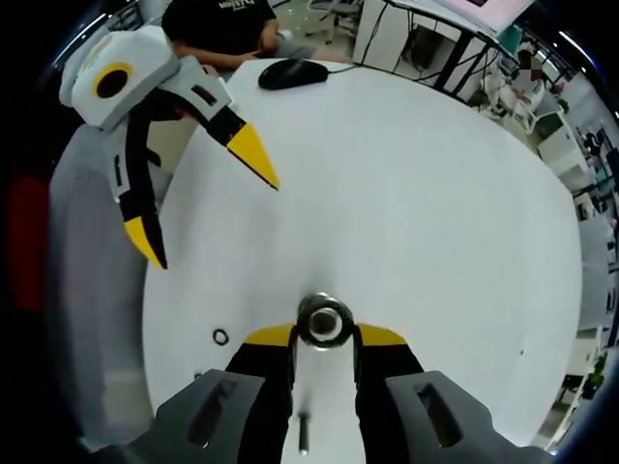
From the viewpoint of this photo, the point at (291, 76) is 236 mm away.
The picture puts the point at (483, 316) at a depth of 189 mm.
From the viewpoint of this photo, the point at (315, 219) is 208 mm away.
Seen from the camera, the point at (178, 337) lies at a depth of 174 mm.
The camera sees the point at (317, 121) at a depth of 238 mm.
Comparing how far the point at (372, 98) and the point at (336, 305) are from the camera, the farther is the point at (372, 98).
